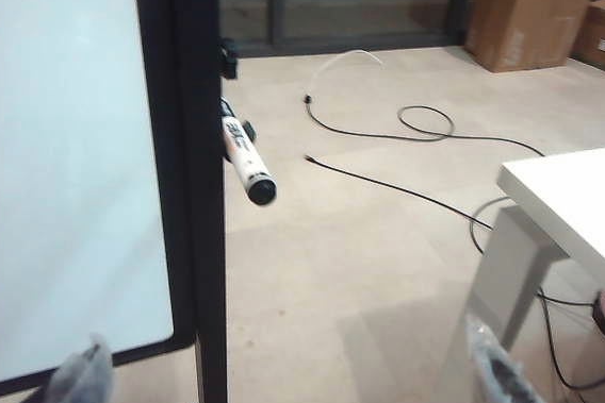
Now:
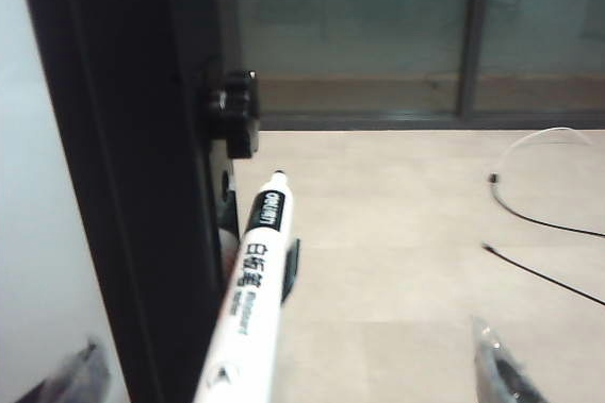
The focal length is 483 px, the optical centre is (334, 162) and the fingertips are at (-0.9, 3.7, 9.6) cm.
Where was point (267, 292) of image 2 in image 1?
[248, 139]
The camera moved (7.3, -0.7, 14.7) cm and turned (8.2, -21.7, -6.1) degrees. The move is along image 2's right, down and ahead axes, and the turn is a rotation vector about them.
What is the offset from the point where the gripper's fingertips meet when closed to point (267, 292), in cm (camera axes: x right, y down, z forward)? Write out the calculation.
Match in image 1: (248, 139)
Lens distortion: small
Without the rotation = (248, 139) rotated by (-8.2, 21.7, 6.1) degrees = (432, 210)
Parallax in x = 432 - 267 = 165 px
Pixels from centre = 432 - 334 = 98 px
Depth = (focal length * move right - pixels from centre * move ahead) / parallax = (483 * 7.3 - 98 * 14.7) / 165 = (3525.9 - 1440.6) / 165 = 2085.3 / 165 = 12.6 cm
Right of the camera = (x - centre x) * depth / focal length = (267 - 334) * 12.6 / 483 = -1.7 cm
Down from the camera = (y - centre y) * depth / focal length = (292 - 162) * 12.6 / 483 = 3.4 cm
From the fingertips = (right, down, depth) - fingertips = (-1.7, 3.4, 12.6) - (-0.9, 3.7, 9.6) = (-0.8, -0.3, 3.0) cm
Is that point where the fingertips would close? no
